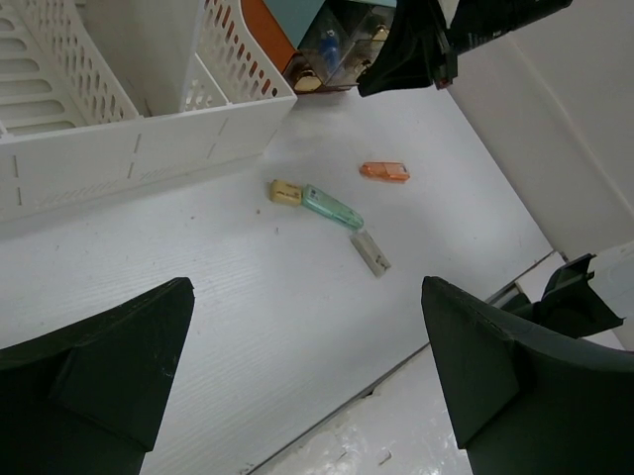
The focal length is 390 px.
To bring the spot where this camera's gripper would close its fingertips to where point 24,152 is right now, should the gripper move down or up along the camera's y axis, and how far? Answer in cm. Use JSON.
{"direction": "up", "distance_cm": 7.0}

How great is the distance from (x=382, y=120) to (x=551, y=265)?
0.401 m

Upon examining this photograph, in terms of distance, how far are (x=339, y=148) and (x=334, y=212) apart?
0.392 feet

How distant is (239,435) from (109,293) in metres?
0.149

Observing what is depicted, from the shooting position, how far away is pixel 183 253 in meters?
0.343

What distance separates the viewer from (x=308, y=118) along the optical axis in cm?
52.1

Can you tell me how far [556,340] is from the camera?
83 mm

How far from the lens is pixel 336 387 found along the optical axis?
1.189 ft

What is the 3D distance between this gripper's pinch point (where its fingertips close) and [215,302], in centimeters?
21.0

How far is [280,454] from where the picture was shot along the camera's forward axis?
0.310 m

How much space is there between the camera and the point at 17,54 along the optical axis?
1.108 ft

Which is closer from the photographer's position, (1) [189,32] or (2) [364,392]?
(1) [189,32]

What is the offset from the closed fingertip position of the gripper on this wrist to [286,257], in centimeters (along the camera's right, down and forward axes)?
(-2.8, -0.1, 25.0)

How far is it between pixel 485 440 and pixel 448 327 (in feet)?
0.114

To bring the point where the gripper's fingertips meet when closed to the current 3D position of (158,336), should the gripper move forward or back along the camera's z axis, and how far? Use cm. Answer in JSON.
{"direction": "back", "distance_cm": 2.9}

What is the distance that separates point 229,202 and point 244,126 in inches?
3.03

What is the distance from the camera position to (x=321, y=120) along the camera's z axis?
1.749 ft

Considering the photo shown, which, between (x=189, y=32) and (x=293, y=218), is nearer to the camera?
(x=189, y=32)

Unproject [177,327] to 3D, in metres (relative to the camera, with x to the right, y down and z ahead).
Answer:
(-0.050, 0.030, 0.136)

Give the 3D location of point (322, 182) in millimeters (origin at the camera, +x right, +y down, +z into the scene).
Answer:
(3, -74, 478)

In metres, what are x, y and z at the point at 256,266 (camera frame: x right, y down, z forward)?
(-0.061, 0.023, 0.375)

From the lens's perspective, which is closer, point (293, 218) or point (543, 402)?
point (543, 402)

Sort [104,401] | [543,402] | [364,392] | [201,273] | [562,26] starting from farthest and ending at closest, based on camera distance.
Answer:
1. [562,26]
2. [364,392]
3. [201,273]
4. [104,401]
5. [543,402]

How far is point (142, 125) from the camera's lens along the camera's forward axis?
10.82 inches

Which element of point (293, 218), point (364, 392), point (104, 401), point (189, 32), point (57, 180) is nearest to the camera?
point (104, 401)

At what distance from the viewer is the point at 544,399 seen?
0.229 feet

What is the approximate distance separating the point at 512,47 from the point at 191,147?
2.154 ft
